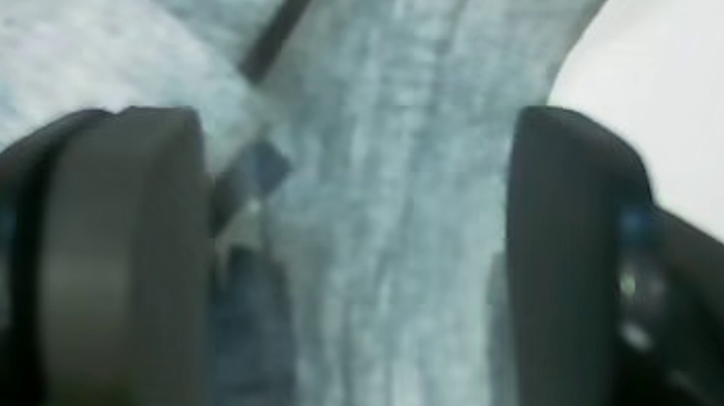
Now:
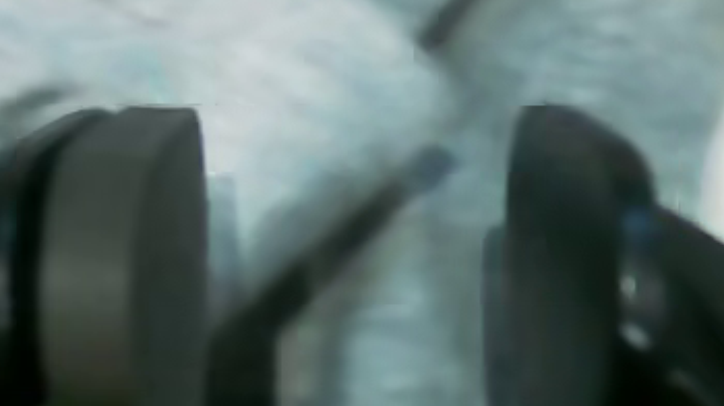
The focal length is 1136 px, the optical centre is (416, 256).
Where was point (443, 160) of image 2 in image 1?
[280, 165]
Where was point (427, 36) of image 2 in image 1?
[253, 51]
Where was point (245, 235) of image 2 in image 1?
hidden
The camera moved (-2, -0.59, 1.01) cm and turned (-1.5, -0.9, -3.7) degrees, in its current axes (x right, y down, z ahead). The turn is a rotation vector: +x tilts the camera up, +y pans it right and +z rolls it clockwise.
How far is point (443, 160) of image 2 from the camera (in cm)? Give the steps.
Match in image 1: (280, 165)
Lens distortion: small
Corrected for the turn = (280, 165) rotated by (1.5, 0.9, 3.7) degrees = (305, 127)
Disparity in x = 305 − 443 = -138 px
Pixels from centre = 305 − 416 = -111 px
Depth = (focal length × move right − pixels from centre × move ahead) ÷ disparity = (1136 × (-2) − (-111) × 1.01) ÷ (-138) = (-2272 − (-112.11)) ÷ (-138) = -2159.89 ÷ (-138) = 15.7 cm
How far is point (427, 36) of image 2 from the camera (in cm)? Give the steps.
Match in image 1: (253, 51)
Lens distortion: small
Corrected for the turn = (253, 51) rotated by (1.5, 0.9, 3.7) degrees = (285, 11)
Disparity in x = 285 − 427 = -142 px
Pixels from centre = 285 − 416 = -131 px
Depth = (focal length × move right − pixels from centre × move ahead) ÷ disparity = (1136 × (-2) − (-131) × 1.01) ÷ (-142) = (-2272 − (-132.31)) ÷ (-142) = -2139.69 ÷ (-142) = 15.1 cm
